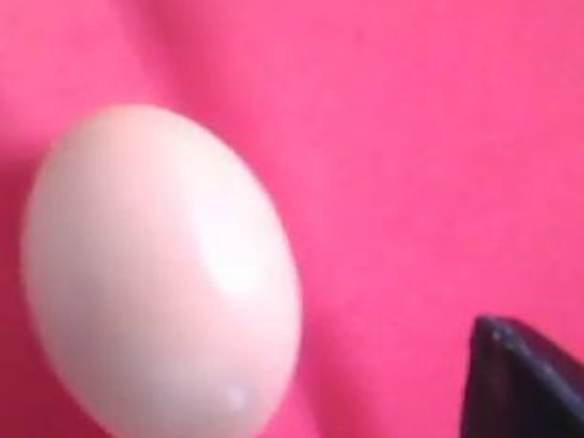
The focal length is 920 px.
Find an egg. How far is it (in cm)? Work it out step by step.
Pixel: (159, 274)
Edges: (31, 317), (289, 246)
Size in the image = √((289 − 31)² + (317 − 246)²) = 268 px
Real size ≈ 4.1 cm
Distance = focal length × real size / size in the image = 920 × 4.1 / 268 = 14.1 cm
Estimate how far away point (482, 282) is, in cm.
17.6
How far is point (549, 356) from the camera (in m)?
0.10
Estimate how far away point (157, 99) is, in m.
0.17
